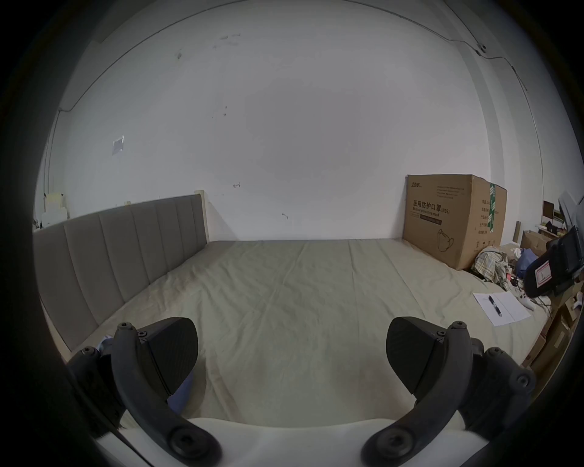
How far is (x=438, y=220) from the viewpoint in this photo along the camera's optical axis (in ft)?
2.55

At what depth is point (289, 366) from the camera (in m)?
0.29

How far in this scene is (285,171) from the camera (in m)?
1.08

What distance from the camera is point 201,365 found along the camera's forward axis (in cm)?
26.8

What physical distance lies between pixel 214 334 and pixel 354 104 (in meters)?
1.44

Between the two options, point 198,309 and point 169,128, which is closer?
point 198,309

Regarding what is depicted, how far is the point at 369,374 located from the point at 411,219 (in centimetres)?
114.6

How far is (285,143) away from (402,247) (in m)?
1.02

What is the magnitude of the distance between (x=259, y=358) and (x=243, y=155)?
112.9 cm

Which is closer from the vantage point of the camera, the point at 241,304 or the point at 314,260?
the point at 241,304

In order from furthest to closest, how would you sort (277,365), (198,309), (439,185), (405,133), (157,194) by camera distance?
(157,194)
(405,133)
(439,185)
(198,309)
(277,365)

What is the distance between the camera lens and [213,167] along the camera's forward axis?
3.548ft

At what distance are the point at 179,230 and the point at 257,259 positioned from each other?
470 millimetres

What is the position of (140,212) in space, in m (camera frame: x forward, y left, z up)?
(0.538, 0.635, 0.090)

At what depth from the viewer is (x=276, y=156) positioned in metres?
1.06

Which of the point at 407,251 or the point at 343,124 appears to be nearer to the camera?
the point at 407,251

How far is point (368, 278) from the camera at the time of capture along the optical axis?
642 mm

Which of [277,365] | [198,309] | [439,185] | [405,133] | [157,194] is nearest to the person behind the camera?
[277,365]

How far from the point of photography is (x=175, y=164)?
1075mm

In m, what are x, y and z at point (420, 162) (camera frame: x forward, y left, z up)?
(1.012, -0.982, 0.550)

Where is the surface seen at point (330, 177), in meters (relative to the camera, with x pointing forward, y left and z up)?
(1.087, -0.254, 0.376)

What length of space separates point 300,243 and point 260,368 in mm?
836

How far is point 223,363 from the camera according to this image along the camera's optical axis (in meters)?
0.29
